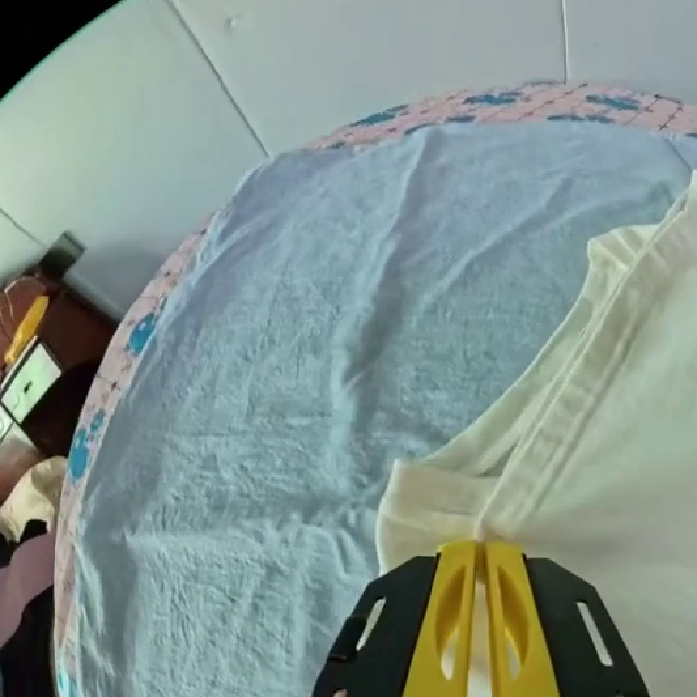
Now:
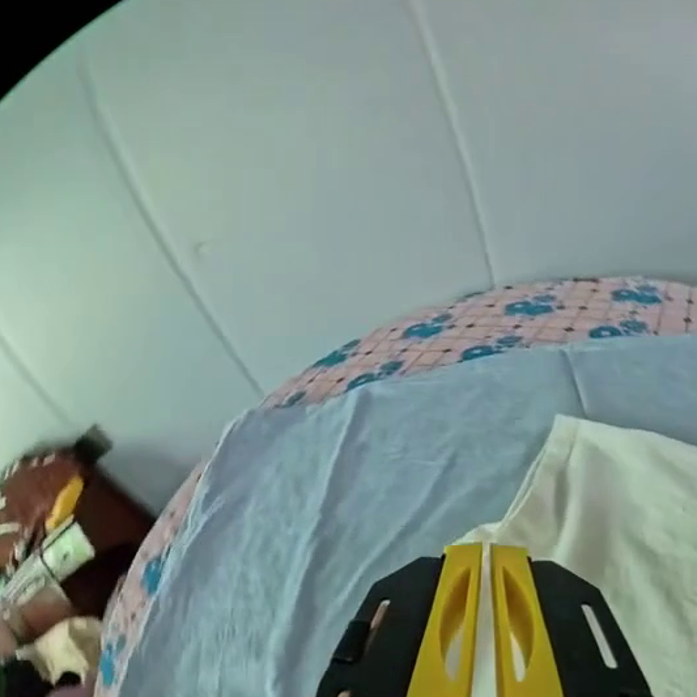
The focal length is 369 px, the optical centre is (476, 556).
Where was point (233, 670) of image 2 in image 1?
[273, 378]
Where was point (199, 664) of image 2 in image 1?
[215, 390]
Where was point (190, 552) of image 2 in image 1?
[202, 282]
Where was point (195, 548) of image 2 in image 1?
[209, 277]
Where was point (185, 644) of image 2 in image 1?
[192, 376]
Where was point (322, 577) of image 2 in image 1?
[410, 263]
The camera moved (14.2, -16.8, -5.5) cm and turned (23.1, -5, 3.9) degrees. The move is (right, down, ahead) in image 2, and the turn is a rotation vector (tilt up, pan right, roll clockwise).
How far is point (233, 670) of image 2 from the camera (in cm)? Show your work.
Match in image 1: (273, 378)
Lens distortion: too large to triangulate
Estimated depth ≈ 39.7 cm
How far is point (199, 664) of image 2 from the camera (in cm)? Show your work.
Match in image 1: (215, 390)
Lens distortion: too large to triangulate
Estimated depth ≈ 41.6 cm
